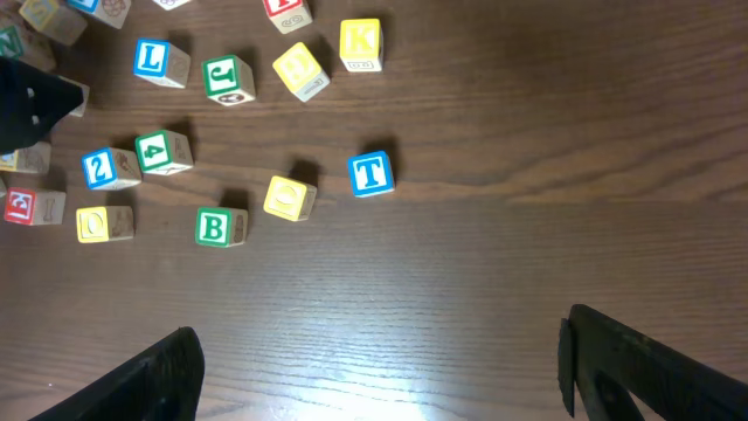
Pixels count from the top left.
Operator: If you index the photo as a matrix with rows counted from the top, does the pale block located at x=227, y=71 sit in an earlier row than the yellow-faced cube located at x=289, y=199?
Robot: yes
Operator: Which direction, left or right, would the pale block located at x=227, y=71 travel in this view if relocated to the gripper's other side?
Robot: right
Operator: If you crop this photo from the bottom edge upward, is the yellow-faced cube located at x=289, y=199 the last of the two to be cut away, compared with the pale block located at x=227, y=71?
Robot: no
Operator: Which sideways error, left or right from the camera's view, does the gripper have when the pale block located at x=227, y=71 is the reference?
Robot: right
